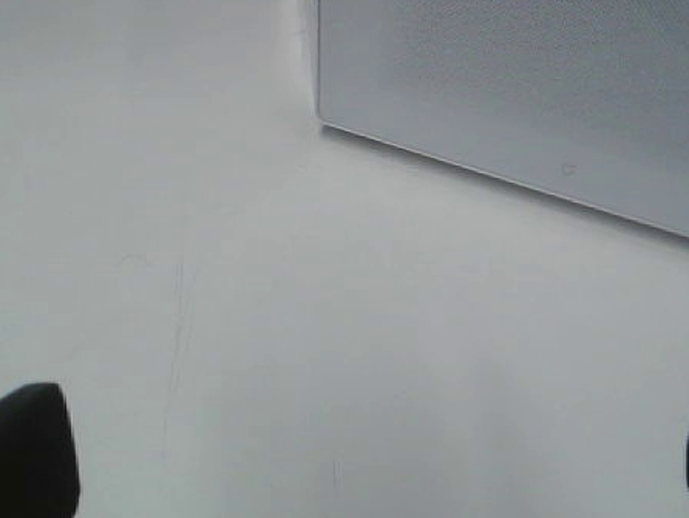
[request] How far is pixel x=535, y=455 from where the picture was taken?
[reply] 402 millimetres
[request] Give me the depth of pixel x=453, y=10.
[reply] 409 millimetres
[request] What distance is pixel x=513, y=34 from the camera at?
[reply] 409 millimetres
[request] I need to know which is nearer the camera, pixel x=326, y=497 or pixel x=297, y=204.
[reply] pixel x=326, y=497
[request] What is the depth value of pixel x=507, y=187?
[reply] 528 millimetres
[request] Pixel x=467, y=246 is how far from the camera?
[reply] 494 millimetres
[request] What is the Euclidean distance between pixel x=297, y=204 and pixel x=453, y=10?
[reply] 171 millimetres
